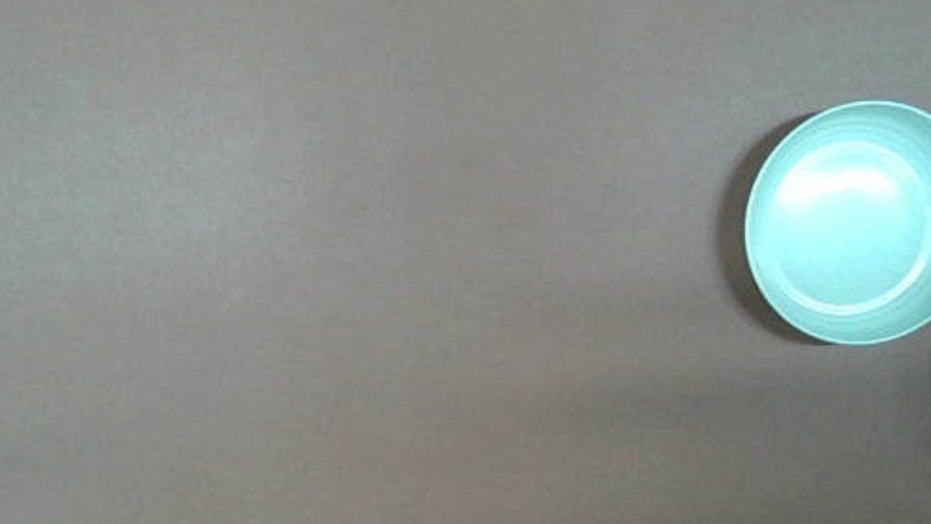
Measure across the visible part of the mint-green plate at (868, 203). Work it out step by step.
Actual size ~ 19.8 cm
Opposite edges: (866, 102), (866, 342)
Size in the image = 342 - 102 = 240 px
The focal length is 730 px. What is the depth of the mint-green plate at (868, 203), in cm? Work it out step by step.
Depth = focal length * actual size / size in the image = 730 * 19.8 / 240 = 60.2 cm
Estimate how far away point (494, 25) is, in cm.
59.8
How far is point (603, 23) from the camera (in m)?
0.60
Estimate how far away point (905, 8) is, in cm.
59.6
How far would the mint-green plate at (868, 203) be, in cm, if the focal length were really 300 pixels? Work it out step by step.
Depth = focal length * actual size / size in the image = 300 * 19.8 / 240 = 24.8 cm
